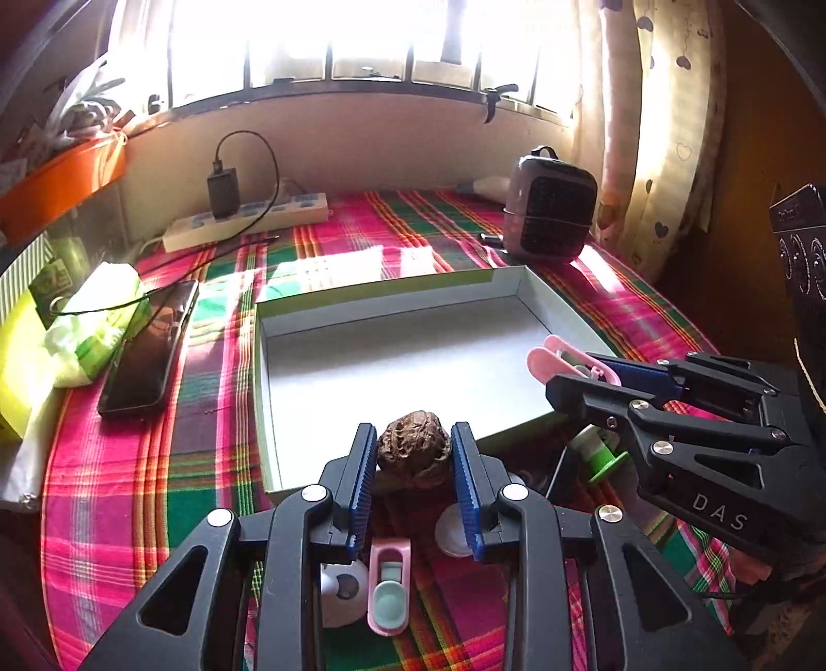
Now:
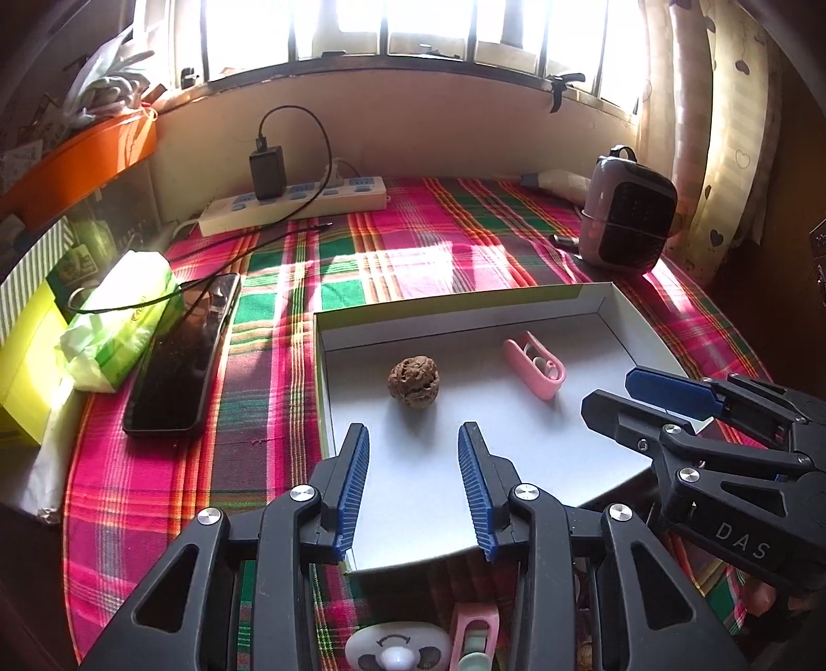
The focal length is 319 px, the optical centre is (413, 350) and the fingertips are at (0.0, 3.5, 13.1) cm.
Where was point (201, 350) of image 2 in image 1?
[165, 343]
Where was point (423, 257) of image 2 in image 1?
[356, 259]
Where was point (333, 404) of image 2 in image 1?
[272, 377]
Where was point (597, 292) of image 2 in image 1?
[511, 276]
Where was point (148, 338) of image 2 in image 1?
[120, 337]
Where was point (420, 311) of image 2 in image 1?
[346, 297]
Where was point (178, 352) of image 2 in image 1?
[146, 345]
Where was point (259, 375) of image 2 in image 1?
[213, 360]
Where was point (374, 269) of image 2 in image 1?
[312, 271]
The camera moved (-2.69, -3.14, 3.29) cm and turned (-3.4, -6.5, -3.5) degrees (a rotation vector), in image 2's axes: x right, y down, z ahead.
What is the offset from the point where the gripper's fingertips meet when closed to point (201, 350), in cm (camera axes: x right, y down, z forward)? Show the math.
Match in image 1: (165, 343)
Lens distortion: too large to triangulate
Estimated depth ≈ 19.7 cm
Right of the camera ≈ -15.6 cm
Down from the camera ≈ -0.1 cm
Offset = (right, down, depth) - fingertips = (-15.6, -0.1, 19.7) - (0.0, 3.5, 13.1) = (-15.6, -3.6, 6.6) cm
Between the fingers? no
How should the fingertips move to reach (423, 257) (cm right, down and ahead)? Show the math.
Match in image 1: (356, 259)
Lens distortion: too large to triangulate
Estimated depth ≈ 29.9 cm
Right of the camera ≈ 1.0 cm
Down from the camera ≈ -9.0 cm
Offset = (right, down, depth) - fingertips = (1.0, -9.0, 29.9) - (0.0, 3.5, 13.1) = (1.0, -12.5, 16.8) cm
Between the fingers? no
